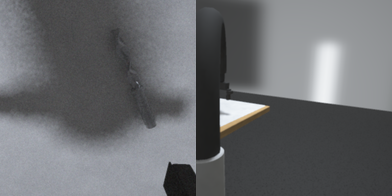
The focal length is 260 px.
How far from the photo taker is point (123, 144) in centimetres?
22.1

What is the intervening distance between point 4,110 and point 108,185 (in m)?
0.114

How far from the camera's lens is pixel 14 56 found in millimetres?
179

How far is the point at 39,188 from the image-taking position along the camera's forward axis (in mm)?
232

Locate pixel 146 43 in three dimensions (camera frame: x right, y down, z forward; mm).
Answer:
(34, -38, 187)

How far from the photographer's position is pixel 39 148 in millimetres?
214

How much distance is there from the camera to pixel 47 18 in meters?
0.172

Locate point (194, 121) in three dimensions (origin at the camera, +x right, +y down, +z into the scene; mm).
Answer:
(78, 19, 219)

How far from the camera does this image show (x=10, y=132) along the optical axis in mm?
204

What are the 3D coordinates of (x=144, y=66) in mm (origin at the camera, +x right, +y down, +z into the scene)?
(33, -23, 194)

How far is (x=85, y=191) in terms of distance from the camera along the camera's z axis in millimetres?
239

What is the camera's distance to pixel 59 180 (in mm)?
230

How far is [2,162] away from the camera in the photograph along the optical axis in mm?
215

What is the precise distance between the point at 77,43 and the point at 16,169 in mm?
120
